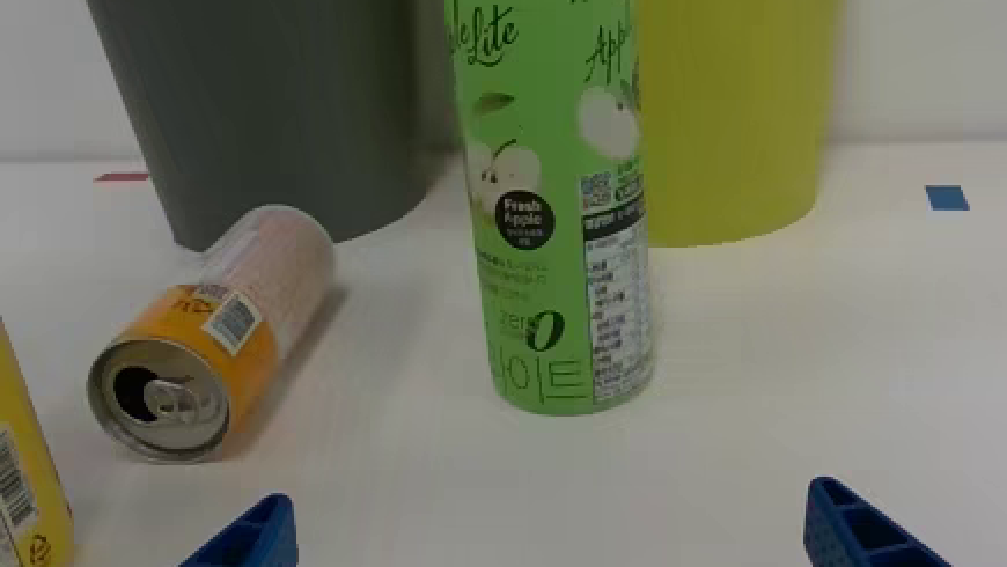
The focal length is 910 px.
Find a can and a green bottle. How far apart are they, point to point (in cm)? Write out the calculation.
Can: at (214, 334), depth ≈ 32.2 cm
Green bottle: at (554, 135), depth ≈ 29.0 cm
Offset across the image ≈ 13.8 cm
Depth offset = 32.2 - 29.0 = 3.2 cm
Total distance = √(offset across the image² + depth offset²) = √(13.8² + 3.2²) = 14.2 cm
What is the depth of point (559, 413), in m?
0.34
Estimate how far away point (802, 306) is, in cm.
39.9
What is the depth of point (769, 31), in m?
0.43
